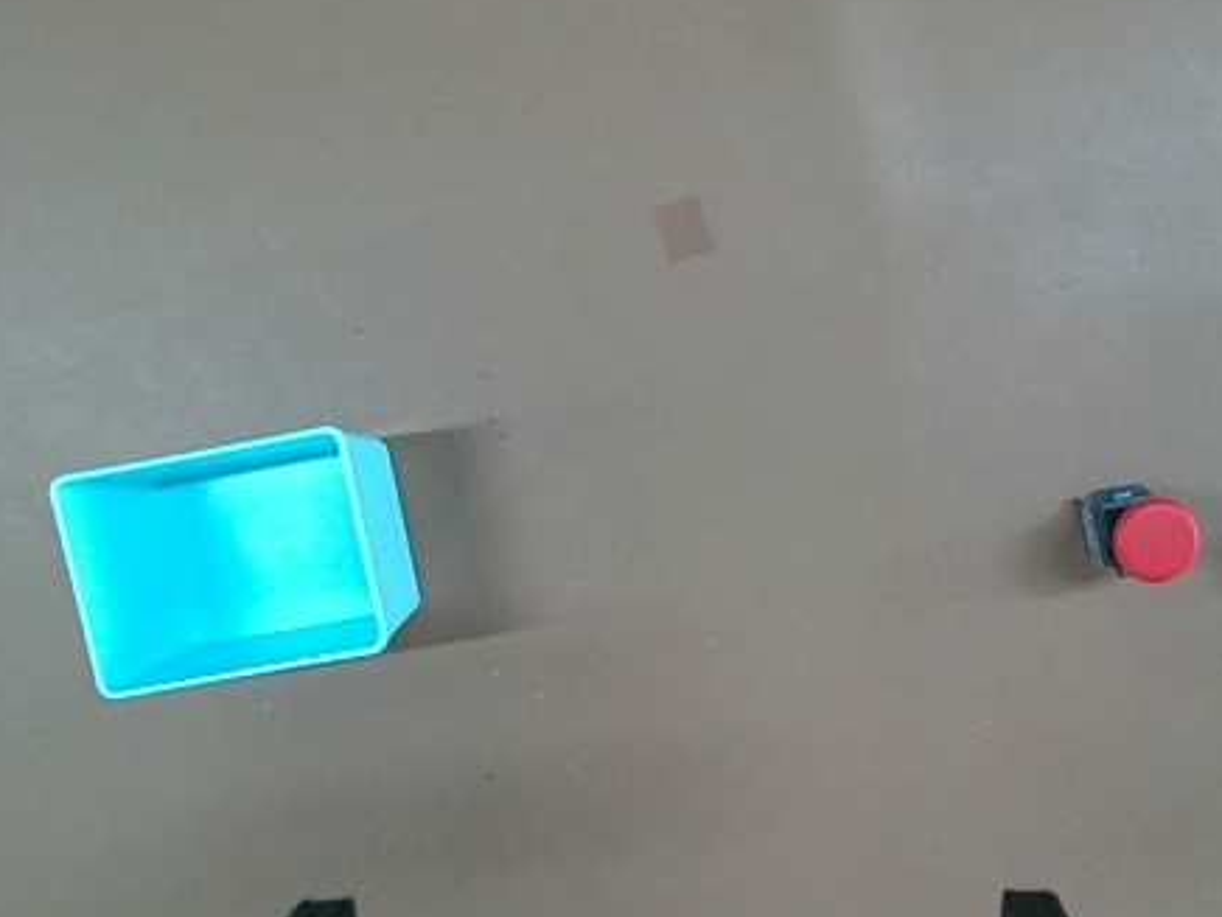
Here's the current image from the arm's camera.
Question: To drag the red button at [1158, 531] away from the centre of the photo, which way should it be pulled, right or left?
Answer: right

Question: To reach the red button at [1158, 531] from the image centre, should the gripper move towards or away from the image's left edge?
Answer: away from

Question: Is the claim 'the blue bin at [245, 559] is not on the right side of the photo' correct?
Answer: yes

